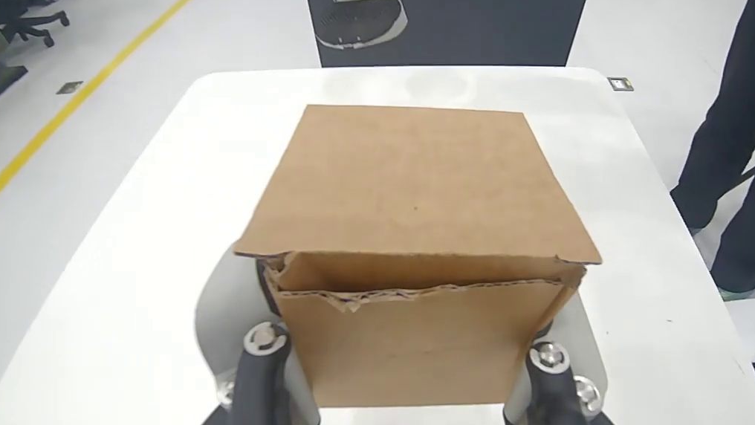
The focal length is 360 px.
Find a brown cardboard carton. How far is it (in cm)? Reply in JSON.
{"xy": [416, 244], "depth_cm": 8.4}
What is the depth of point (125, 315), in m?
0.30
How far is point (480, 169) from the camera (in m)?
0.11
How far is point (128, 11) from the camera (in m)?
2.41
